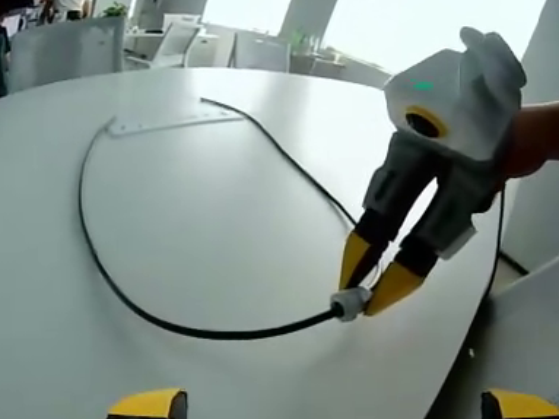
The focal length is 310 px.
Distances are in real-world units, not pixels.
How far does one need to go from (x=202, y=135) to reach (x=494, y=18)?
2.557 metres

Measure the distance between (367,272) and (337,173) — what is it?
333 mm

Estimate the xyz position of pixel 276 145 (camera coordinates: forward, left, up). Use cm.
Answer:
(57.7, 0.8, 12.2)

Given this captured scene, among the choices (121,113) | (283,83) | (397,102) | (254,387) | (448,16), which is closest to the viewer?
(397,102)

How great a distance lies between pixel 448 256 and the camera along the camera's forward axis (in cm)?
18.0

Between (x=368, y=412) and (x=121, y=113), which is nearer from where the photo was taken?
(x=368, y=412)

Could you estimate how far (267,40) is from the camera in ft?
6.186

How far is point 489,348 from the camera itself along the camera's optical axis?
26.3cm

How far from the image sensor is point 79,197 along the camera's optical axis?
12.68 inches

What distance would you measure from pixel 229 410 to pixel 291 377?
54 millimetres

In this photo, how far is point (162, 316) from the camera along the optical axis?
22.6 cm

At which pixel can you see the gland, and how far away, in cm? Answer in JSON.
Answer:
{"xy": [346, 302], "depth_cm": 20.1}

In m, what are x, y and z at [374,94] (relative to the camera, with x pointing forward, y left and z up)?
(1.759, -0.553, 0.731)

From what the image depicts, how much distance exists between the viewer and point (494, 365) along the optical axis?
0.236 metres

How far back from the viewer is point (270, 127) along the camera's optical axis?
659 millimetres

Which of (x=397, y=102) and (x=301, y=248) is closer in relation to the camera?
(x=397, y=102)

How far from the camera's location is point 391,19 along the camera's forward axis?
235.9 centimetres

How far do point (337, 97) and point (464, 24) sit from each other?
1.757 metres

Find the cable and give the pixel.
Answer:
(184, 330)
